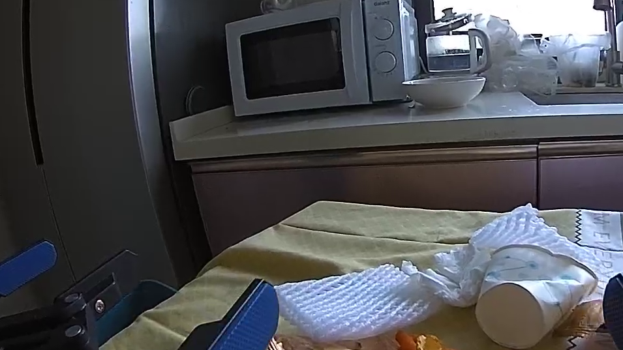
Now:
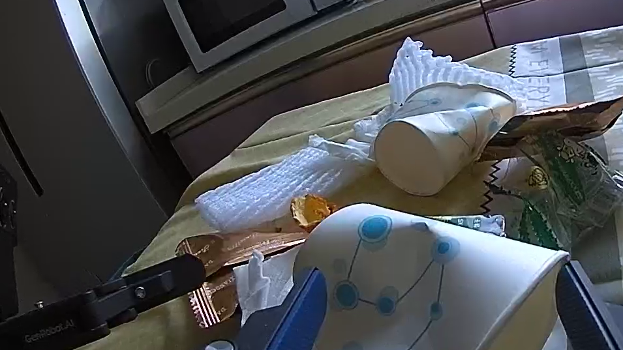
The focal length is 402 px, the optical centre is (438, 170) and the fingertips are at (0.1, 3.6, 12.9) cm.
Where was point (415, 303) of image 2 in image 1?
out of view
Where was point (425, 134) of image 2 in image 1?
[538, 302]
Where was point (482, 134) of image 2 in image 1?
[572, 305]
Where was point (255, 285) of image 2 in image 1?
out of view
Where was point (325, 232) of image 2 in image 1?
out of view
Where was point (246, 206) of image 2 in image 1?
[345, 321]
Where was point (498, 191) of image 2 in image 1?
out of view
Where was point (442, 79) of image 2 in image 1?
[538, 243]
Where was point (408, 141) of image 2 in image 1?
[518, 303]
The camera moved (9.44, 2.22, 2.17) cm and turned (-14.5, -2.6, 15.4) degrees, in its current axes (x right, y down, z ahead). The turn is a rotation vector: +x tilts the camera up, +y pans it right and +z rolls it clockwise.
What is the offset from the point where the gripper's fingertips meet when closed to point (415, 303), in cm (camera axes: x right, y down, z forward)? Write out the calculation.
Match in image 1: out of view, so can't triangulate
Estimated depth ≈ 11.4 cm
Right of the camera = (x - centre x) × depth / focal length = (415 - 438) × 11.4 / 402 = -0.7 cm
Down from the camera = (y - centre y) × depth / focal length = (303 - 170) × 11.4 / 402 = 3.8 cm
From the fingertips = (right, down, depth) - fingertips = (-0.7, 3.8, 11.4) - (0.1, 3.6, 12.9) = (-0.8, 0.2, -1.5) cm
If I closed now, would that point be between the fingertips? yes
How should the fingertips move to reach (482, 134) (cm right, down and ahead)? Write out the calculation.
Match in image 1: (572, 305)
Lens distortion: too large to triangulate
Estimated depth ≈ 24.9 cm
Right of the camera = (x - centre x) × depth / focal length = (482 - 438) × 24.9 / 402 = 2.7 cm
Down from the camera = (y - centre y) × depth / focal length = (134 - 170) × 24.9 / 402 = -2.2 cm
From the fingertips = (right, down, depth) - fingertips = (2.7, -2.2, 24.9) - (0.1, 3.6, 12.9) = (2.6, -5.8, 12.0) cm
If I closed now, would that point be between the fingertips? no
